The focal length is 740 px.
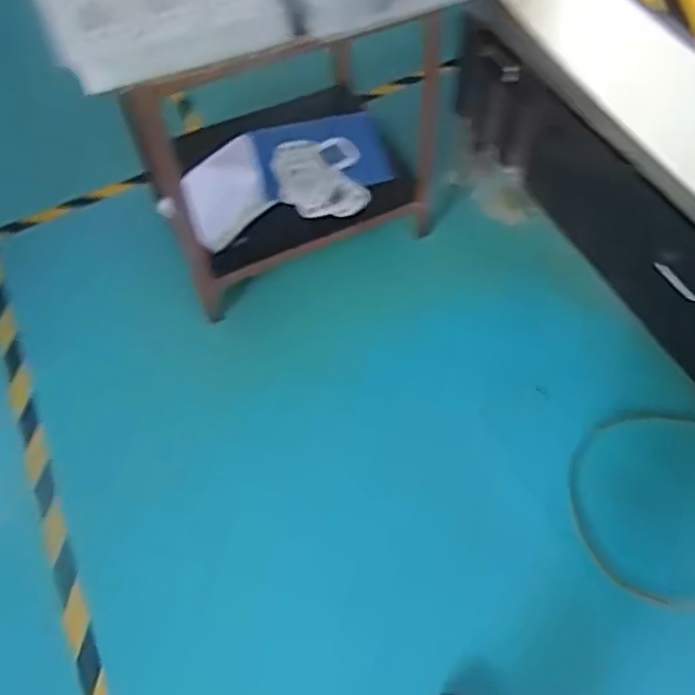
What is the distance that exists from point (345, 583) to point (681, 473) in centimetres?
68.2

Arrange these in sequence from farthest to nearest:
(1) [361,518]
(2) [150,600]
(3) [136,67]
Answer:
(1) [361,518], (2) [150,600], (3) [136,67]

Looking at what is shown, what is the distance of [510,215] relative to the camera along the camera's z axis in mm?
1704

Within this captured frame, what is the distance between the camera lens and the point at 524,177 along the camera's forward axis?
1.738 meters

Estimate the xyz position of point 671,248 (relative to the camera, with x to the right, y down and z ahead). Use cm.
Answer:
(60.1, -18.5, 132.6)

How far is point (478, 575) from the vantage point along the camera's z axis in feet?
4.956

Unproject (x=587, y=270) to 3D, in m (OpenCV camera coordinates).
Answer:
(0.525, -0.171, 1.585)

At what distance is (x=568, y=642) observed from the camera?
1.438 metres

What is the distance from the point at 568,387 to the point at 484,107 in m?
0.699

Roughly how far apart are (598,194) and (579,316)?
265 mm

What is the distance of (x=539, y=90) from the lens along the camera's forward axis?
150.3 centimetres

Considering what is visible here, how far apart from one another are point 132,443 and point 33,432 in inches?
7.44

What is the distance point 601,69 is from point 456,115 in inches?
23.63

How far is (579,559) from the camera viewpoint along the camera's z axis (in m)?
1.442

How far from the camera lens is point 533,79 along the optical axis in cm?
149.6

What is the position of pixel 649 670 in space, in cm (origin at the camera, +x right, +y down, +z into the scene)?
(54.0, 56.0, 141.2)

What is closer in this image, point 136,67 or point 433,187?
point 136,67

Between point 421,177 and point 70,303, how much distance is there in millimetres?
809

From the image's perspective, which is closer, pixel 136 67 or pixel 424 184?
pixel 136 67

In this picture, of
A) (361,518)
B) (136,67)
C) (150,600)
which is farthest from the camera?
(361,518)

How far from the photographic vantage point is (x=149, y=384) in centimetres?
158.4

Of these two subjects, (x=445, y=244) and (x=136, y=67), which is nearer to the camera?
(x=136, y=67)

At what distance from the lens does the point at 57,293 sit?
5.327 ft
